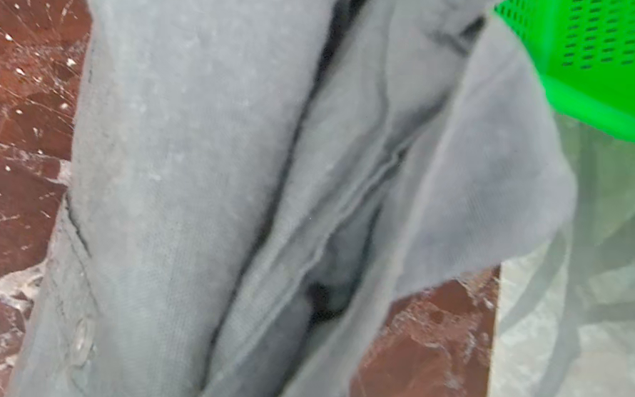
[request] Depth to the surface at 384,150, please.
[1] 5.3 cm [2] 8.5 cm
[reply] 2
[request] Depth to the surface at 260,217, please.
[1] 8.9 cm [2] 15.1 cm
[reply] 1
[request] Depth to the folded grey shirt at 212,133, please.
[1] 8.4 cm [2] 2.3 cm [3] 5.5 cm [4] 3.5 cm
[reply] 1
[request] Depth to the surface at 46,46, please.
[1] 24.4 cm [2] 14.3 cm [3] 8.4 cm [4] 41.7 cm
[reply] 1
